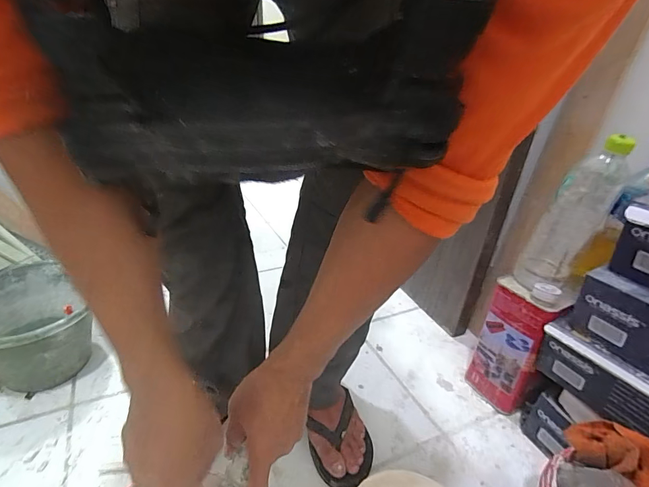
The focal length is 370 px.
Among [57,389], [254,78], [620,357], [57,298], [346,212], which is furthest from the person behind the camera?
[57,298]

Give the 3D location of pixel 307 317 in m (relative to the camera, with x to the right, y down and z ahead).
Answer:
(-0.018, 0.070, 0.355)

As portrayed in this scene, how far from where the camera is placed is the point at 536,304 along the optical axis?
64.5 centimetres

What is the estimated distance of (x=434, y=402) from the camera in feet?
2.415

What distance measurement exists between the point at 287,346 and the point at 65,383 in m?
0.566

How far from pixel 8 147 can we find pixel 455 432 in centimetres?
75.3

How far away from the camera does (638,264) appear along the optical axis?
528 mm

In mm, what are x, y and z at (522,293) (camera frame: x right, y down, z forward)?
(333, 85, 672)

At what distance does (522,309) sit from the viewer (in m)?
0.660

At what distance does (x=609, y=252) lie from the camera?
0.630 m

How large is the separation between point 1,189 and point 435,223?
0.992 meters

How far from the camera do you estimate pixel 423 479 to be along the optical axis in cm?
57.6

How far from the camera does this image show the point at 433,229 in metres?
0.292

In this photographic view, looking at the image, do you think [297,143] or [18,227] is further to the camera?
[18,227]

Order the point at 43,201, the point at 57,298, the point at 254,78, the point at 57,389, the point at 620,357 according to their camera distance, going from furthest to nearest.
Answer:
the point at 57,298 > the point at 57,389 > the point at 620,357 > the point at 43,201 > the point at 254,78

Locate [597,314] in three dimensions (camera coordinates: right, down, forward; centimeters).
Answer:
(38.3, 10.1, 57.0)

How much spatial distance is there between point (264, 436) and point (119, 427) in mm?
395

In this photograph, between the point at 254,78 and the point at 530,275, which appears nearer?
the point at 254,78

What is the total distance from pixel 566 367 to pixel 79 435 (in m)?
0.797

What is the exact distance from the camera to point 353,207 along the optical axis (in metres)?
0.333

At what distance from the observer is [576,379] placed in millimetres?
611

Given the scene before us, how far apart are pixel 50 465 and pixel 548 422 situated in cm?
80.1

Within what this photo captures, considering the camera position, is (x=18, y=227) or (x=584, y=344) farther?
(x=18, y=227)
